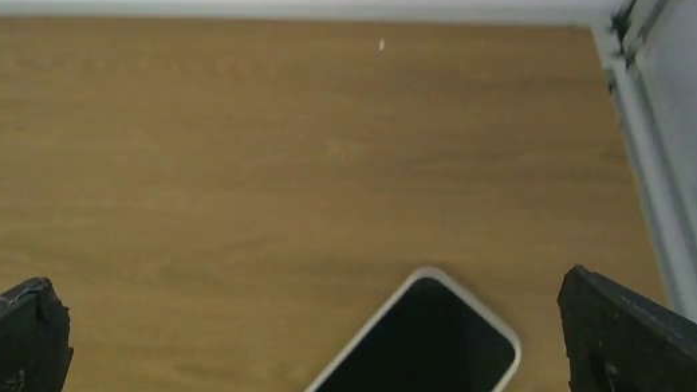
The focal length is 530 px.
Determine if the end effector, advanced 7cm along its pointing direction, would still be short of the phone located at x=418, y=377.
yep
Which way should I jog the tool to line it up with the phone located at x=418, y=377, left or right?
right
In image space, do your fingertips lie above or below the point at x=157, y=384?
above
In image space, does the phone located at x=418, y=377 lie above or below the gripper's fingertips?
below
